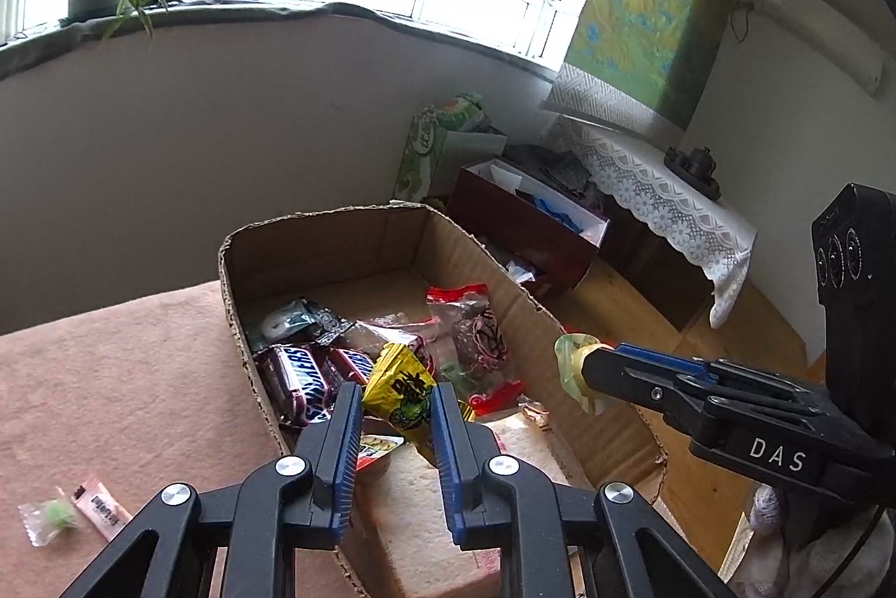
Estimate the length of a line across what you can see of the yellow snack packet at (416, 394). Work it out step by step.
Real size ≈ 2.2 cm
Edge pixels: (393, 426), (431, 376)
Apparent size = √((431 - 393)² + (426 - 376)²) = 63 px
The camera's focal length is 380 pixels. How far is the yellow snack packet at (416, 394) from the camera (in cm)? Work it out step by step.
Distance = focal length · real size / apparent size = 380 · 2.2 / 63 = 13.3 cm
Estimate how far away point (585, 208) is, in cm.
75.7
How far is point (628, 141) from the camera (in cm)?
106.1
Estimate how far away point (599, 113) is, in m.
1.035
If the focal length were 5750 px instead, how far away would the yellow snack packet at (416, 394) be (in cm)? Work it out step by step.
Distance = focal length · real size / apparent size = 5750 · 2.2 / 63 = 200.8 cm
